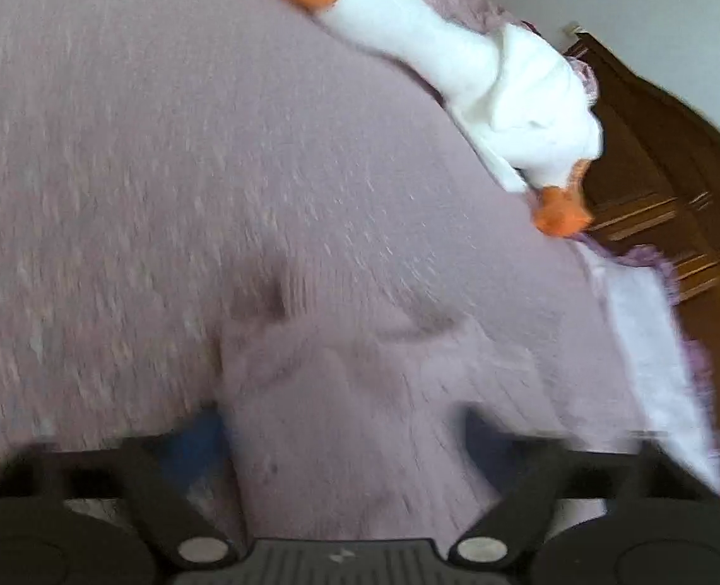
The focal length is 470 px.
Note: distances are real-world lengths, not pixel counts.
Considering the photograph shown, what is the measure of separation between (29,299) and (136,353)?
0.043 metres

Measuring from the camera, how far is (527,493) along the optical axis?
7.6 cm

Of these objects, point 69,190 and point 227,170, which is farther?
point 227,170

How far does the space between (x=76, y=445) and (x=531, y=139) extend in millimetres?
899

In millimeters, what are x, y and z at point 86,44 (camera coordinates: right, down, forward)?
(-157, -145, 214)

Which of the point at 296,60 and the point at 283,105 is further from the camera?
the point at 296,60

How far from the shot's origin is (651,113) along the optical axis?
1417 mm

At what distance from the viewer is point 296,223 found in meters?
0.266

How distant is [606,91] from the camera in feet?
5.195

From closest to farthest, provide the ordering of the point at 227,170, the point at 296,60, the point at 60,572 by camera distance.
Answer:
the point at 60,572, the point at 227,170, the point at 296,60

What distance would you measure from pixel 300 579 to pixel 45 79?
23.9cm

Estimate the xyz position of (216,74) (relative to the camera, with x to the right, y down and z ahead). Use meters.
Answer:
(-0.100, -0.154, 0.298)

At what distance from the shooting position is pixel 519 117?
78.3cm

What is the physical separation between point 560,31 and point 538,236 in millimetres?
1778

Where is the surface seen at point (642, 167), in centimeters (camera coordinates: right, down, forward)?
(94.5, -42.0, 134.7)

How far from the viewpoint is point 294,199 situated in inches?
10.97

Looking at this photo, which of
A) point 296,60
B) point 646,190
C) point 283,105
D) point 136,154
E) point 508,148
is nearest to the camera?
point 136,154

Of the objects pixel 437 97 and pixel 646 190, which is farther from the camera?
pixel 646 190

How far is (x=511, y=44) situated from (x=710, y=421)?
1.006 meters

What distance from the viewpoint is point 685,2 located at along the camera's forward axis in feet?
4.640

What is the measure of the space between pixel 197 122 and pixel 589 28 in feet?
7.403

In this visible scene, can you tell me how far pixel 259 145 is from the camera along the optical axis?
285 millimetres

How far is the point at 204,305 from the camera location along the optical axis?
186mm
